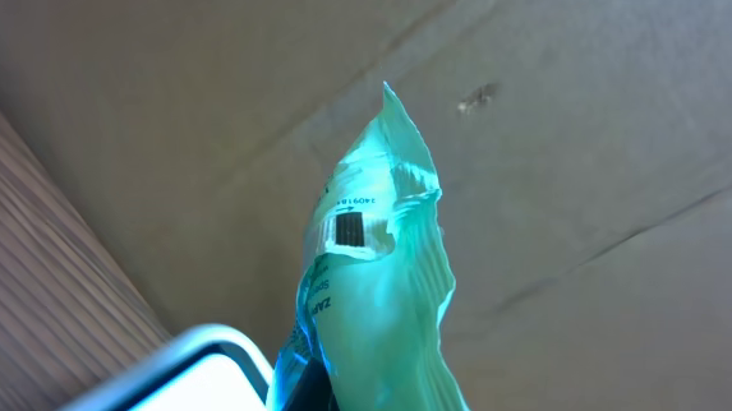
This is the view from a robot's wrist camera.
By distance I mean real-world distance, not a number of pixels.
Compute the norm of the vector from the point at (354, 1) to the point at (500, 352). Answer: approximately 20.0 centimeters
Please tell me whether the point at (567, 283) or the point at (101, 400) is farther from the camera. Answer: the point at (567, 283)
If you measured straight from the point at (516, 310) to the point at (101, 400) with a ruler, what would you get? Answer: approximately 18.8 centimeters
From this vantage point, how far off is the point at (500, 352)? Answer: approximately 22.6 centimeters
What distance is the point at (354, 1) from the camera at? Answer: approximately 20.6 centimeters
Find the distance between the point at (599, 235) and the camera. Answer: approximately 20.1 centimeters
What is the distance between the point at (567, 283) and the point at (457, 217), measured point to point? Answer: approximately 6.5 centimeters
